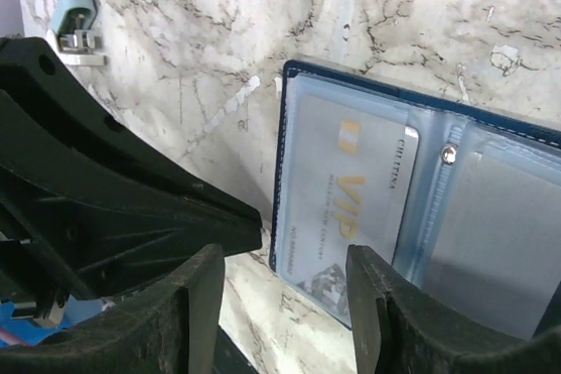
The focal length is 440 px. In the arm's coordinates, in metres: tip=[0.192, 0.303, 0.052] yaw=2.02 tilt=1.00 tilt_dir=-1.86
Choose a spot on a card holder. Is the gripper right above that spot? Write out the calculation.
Card holder: at (550, 229)
Where the gripper would land: (348, 232)
Offset right in the image ~ 0.071 m
Offset up in the image ~ 0.021 m
Image right, in the arm's axes = (cos(yaw), sin(yaw)) = (cos(2.02), sin(2.02)) = (-0.434, 0.901)
Image up, in the arm's axes = (-sin(yaw), cos(yaw)) = (-0.901, -0.434)
Move = offset right * image right + offset up * image up = 0.071 * (-0.434, 0.901) + 0.021 * (-0.901, -0.434) = (-0.050, 0.055) m
New position = tip + move = (0.192, 0.303) + (-0.050, 0.055) = (0.142, 0.358) m
Distance to move = sqrt((-0.050)**2 + 0.055**2) = 0.074 m
Lined up (within 0.02 m)? 0.074 >= 0.02, so no
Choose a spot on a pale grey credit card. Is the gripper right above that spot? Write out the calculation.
Pale grey credit card: at (352, 158)
Where the gripper would land: (348, 232)
Offset right in the image ~ 0.002 m
Offset up in the image ~ 0.030 m
Image right, in the arm's axes = (cos(yaw), sin(yaw)) = (cos(2.02), sin(2.02)) = (-0.434, 0.901)
Image up, in the arm's axes = (-sin(yaw), cos(yaw)) = (-0.901, -0.434)
Move = offset right * image right + offset up * image up = 0.002 * (-0.434, 0.901) + 0.030 * (-0.901, -0.434) = (-0.028, -0.011) m
New position = tip + move = (0.192, 0.303) + (-0.028, -0.011) = (0.164, 0.292) m
Distance to move = sqrt((-0.028)**2 + (-0.011)**2) = 0.030 m
Lined up (within 0.02 m)? 0.030 >= 0.02, so no
